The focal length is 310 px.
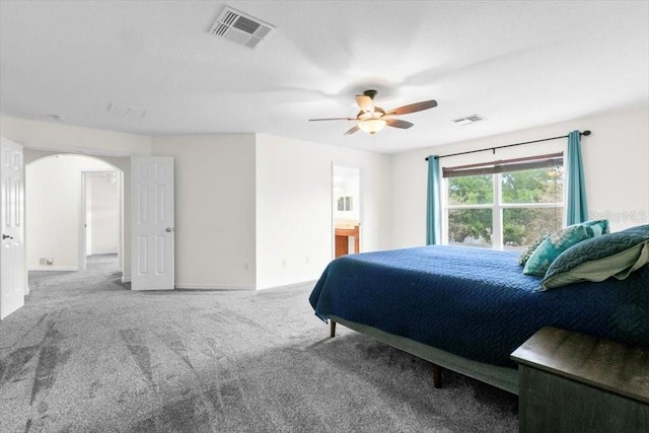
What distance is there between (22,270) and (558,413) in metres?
5.44

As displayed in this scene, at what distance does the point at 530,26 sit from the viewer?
2064mm

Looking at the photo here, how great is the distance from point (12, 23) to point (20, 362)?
7.69 feet

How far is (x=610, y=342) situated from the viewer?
50.6 inches

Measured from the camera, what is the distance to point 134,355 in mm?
2439

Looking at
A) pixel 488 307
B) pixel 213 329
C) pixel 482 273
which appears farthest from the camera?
pixel 213 329

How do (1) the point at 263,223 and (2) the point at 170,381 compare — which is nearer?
(2) the point at 170,381

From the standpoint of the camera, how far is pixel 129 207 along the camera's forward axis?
17.0 feet

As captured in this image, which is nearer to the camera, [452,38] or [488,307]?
[488,307]

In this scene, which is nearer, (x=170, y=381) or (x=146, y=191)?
(x=170, y=381)

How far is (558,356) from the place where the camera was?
45.7 inches

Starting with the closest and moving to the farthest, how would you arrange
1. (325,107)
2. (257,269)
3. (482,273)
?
(482,273) → (325,107) → (257,269)

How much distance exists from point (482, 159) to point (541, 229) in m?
1.37

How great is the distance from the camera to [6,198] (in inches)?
141

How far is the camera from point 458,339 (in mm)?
1781

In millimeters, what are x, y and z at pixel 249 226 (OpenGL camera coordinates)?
(-1109, -151, -4664)

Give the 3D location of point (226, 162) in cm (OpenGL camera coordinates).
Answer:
(-147, 81, -472)

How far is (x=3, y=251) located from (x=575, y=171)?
681cm

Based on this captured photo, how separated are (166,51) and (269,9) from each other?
0.97m

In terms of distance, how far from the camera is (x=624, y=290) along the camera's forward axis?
4.43 feet

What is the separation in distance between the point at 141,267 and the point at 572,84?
5.68 m

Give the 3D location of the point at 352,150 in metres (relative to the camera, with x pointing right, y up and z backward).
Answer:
(0.52, 1.23, -5.86)

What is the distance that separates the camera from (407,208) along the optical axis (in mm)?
6207
